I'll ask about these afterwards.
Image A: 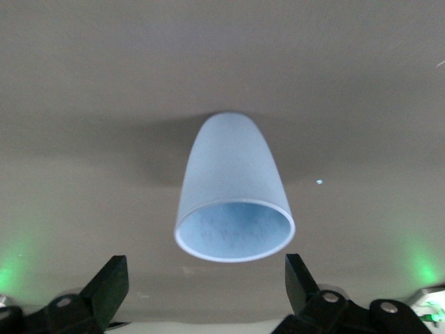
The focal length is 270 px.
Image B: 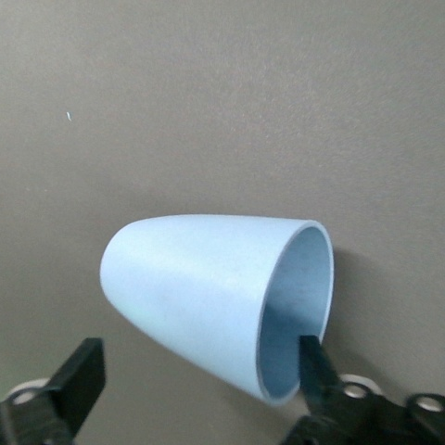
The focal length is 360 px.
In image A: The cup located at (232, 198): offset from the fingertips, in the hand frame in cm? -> Right by 1.5 centimetres, then up by 4.6 centimetres, then back by 0.3 centimetres.
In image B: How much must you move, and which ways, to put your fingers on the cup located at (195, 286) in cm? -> Left by 0.2 centimetres, then up by 4.0 centimetres, then back by 1.9 centimetres.
